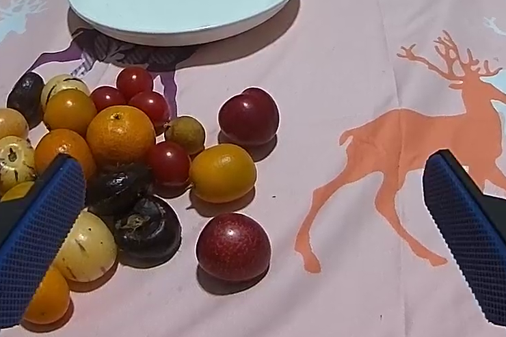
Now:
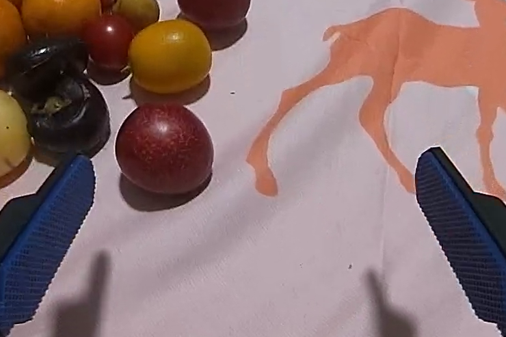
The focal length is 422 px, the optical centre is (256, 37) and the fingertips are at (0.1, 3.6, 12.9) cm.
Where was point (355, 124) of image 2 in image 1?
[373, 210]
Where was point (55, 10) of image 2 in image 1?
[120, 141]
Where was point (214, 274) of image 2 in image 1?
[282, 335]
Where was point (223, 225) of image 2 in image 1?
[284, 298]
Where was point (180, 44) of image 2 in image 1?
[231, 165]
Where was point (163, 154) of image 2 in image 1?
[238, 254]
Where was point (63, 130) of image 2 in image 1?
[147, 241]
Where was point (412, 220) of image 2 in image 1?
[424, 278]
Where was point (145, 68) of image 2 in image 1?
[205, 186]
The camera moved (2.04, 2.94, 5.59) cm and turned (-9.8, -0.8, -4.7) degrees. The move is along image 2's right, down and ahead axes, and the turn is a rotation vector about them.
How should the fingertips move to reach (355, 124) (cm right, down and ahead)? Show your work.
Match in image 1: (373, 210)
Lens distortion: too large to triangulate
Depth by eye ≈ 19.9 cm
Right of the camera ≈ 4.8 cm
Down from the camera ≈ 4.2 cm
From the fingertips = (right, down, depth) − fingertips = (4.8, 4.2, 19.9) − (0.1, 3.6, 12.9) = (4.7, 0.6, 7.0) cm
Is that point where the fingertips would close? no
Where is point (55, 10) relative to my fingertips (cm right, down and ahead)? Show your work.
Match in image 1: (120, 141)
Lens distortion: too large to triangulate
Depth by eye ≈ 20.6 cm
Right of the camera ≈ -10.7 cm
Down from the camera ≈ -1.4 cm
From the fingertips = (right, down, depth) − fingertips = (-10.7, -1.4, 20.6) − (0.1, 3.6, 12.9) = (-10.8, -5.0, 7.7) cm
Is that point where the fingertips would close? no
